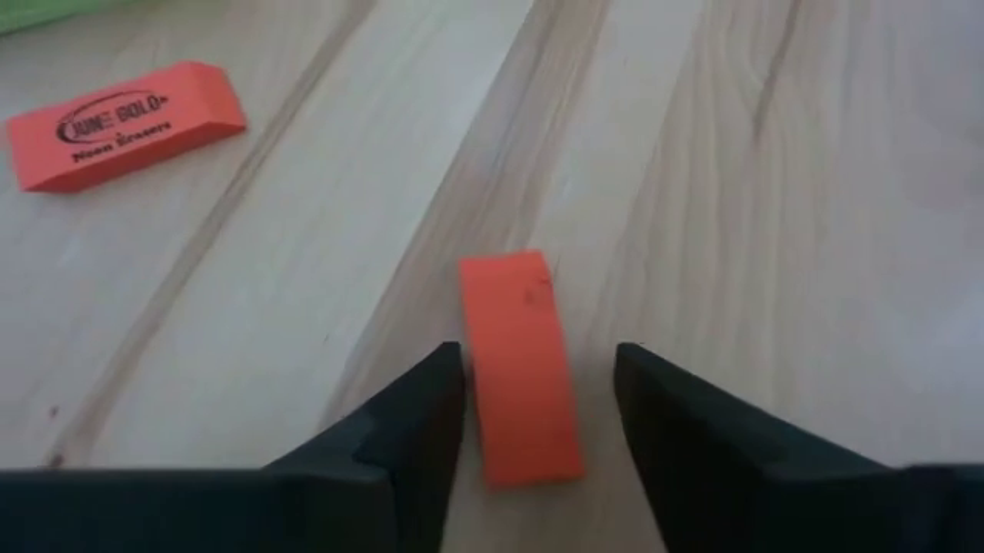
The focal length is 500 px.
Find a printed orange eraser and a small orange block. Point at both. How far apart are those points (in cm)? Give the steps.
Printed orange eraser: pixel (125, 123), depth ≈ 10.9 cm
Small orange block: pixel (521, 369), depth ≈ 9.7 cm
Gap across the image ≈ 10.2 cm
Depth gap = 10.9 - 9.7 = 1.2 cm
Total distance = √(gap across the image² + depth gap²) = √(10.2² + 1.2²) = 10.3 cm
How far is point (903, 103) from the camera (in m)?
0.124
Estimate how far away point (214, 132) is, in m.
0.113
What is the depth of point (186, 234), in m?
0.107
